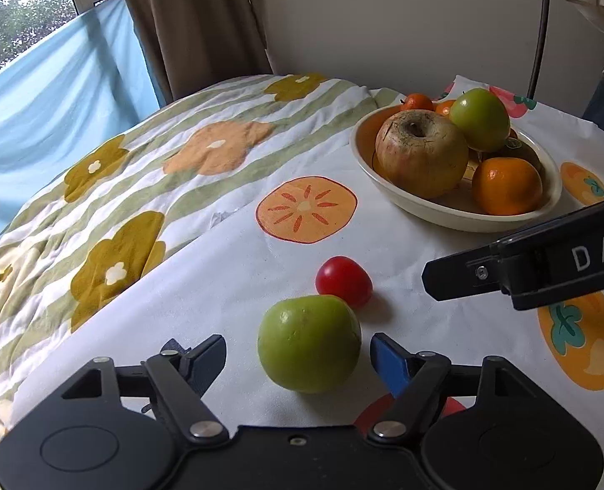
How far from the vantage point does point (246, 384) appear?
169mm

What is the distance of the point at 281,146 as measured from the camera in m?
0.71

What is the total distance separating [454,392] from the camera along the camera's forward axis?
0.285 ft

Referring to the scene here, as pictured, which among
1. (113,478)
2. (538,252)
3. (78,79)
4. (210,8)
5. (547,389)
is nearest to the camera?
(113,478)

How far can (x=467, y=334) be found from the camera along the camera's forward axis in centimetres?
16.8

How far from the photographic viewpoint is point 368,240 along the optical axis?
231 millimetres

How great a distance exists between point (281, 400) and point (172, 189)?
0.61 meters

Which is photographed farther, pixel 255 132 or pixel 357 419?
pixel 255 132

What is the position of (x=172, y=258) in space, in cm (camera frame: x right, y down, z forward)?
(-11.2, 1.0, 25.3)

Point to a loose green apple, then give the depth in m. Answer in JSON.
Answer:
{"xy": [310, 343], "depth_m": 0.132}

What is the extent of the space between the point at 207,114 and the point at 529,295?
39.91 inches

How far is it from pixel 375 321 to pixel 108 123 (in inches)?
58.60

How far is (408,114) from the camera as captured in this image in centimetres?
21.9

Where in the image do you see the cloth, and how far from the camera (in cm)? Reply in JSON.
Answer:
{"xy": [228, 273], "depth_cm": 23.0}

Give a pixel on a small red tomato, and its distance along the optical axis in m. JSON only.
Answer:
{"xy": [344, 281], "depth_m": 0.183}

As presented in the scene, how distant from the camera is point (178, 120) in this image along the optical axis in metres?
0.92

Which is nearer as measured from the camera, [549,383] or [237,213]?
[549,383]

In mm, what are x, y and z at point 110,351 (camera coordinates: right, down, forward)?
(-148, 79, 196)

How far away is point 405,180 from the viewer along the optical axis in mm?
217
